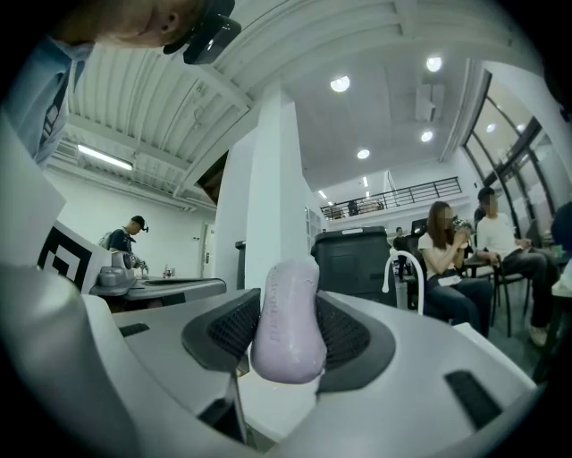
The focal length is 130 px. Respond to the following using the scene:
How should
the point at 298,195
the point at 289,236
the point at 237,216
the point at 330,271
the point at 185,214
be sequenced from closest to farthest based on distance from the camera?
the point at 289,236
the point at 298,195
the point at 330,271
the point at 237,216
the point at 185,214

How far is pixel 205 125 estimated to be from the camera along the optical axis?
53.05 inches

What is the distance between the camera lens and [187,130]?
52.89 inches

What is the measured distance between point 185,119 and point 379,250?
7.987 ft

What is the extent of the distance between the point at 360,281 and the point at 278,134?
3.218 ft

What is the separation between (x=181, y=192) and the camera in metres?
2.45

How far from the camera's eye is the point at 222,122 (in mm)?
1326

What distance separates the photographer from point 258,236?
0.55m

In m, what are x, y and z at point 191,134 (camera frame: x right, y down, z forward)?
(-1.325, -1.275, 1.429)

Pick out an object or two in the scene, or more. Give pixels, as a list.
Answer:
- lilac soap bar (287, 323)

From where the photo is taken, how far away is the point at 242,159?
5.104 ft

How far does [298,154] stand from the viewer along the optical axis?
2.619 feet

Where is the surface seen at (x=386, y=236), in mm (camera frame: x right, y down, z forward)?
(660, 68, 777)

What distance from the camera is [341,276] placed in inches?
31.18

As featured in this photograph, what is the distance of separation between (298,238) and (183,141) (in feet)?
7.34

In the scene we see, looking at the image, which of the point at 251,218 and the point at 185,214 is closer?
the point at 251,218

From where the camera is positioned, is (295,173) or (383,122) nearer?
(295,173)

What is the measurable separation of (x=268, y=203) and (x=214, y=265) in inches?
36.25
